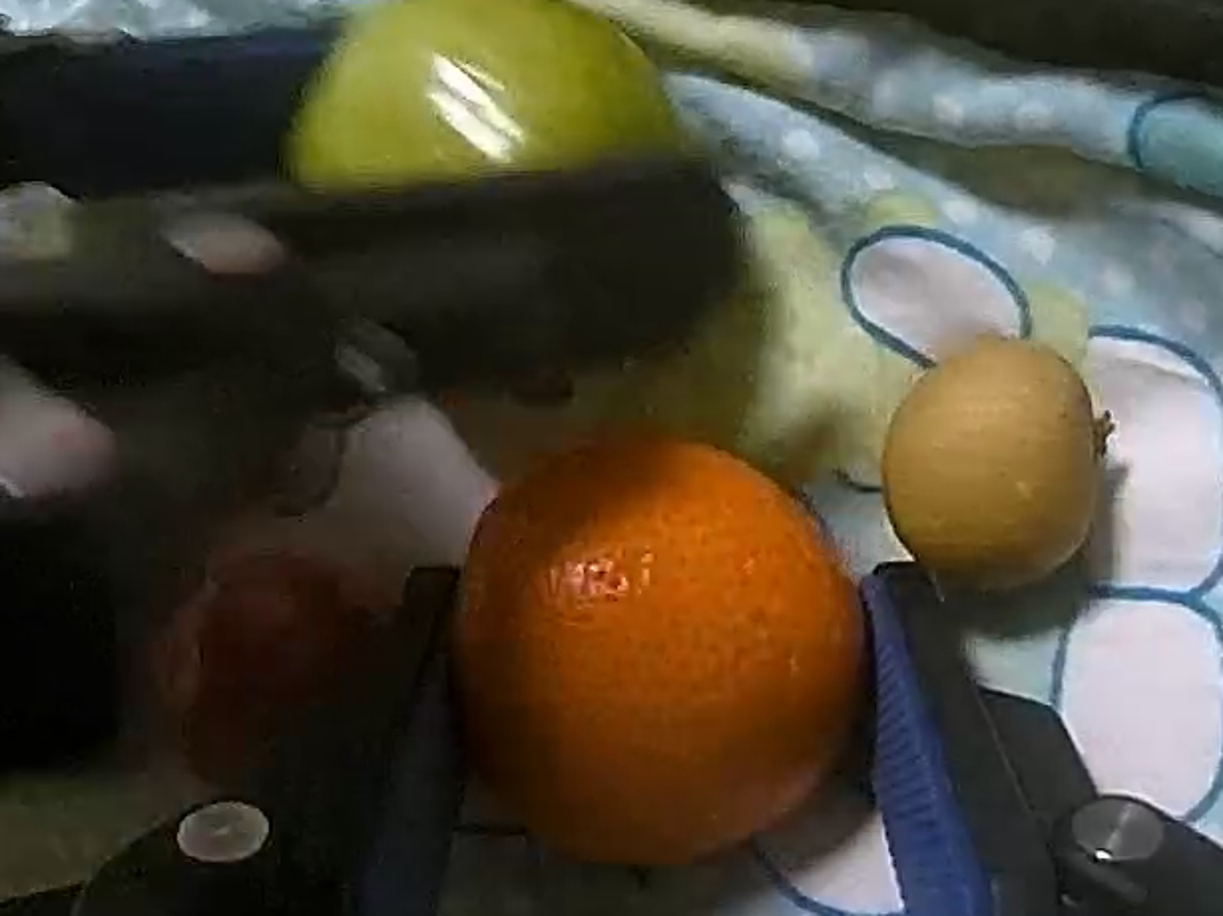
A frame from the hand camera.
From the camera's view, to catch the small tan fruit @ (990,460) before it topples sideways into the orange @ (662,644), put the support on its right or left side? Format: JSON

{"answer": "left"}

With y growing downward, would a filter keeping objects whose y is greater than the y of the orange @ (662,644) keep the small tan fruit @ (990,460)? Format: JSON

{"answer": "no"}

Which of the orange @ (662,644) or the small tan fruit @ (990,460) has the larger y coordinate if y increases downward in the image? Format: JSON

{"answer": "the orange"}

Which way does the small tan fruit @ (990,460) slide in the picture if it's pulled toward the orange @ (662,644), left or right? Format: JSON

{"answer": "left"}

